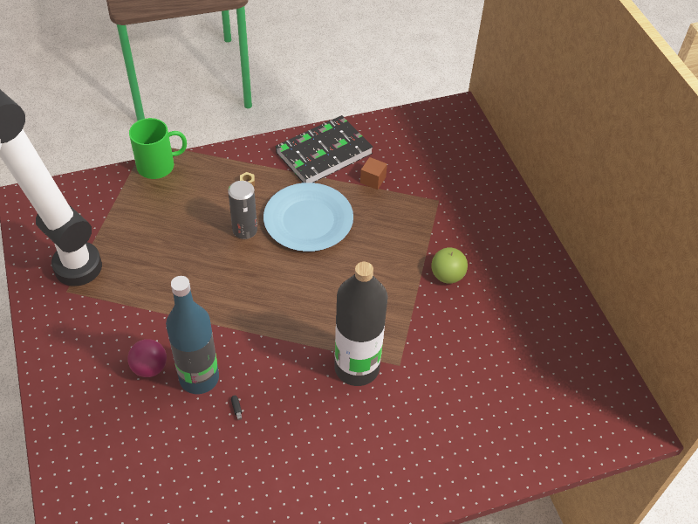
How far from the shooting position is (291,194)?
196.5 centimetres

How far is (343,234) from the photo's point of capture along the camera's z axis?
1895mm

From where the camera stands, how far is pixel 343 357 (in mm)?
1626

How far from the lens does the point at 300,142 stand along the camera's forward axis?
2.048 metres

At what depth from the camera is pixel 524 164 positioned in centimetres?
200.5

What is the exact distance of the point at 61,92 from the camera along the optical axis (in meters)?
3.207

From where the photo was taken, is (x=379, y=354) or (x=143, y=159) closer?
(x=379, y=354)

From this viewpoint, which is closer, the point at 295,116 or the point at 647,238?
the point at 647,238

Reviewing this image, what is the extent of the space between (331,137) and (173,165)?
36.9cm

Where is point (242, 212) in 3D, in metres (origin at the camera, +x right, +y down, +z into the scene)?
(-0.220, -0.101, 1.824)

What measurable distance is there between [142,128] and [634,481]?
1301 millimetres

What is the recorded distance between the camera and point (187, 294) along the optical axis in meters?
1.461

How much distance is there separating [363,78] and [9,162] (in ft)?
6.464

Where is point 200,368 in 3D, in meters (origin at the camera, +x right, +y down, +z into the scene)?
(-0.268, 0.191, 1.597)

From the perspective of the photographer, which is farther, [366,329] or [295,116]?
[295,116]

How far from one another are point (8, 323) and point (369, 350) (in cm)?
144.2

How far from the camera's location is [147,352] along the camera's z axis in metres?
1.638
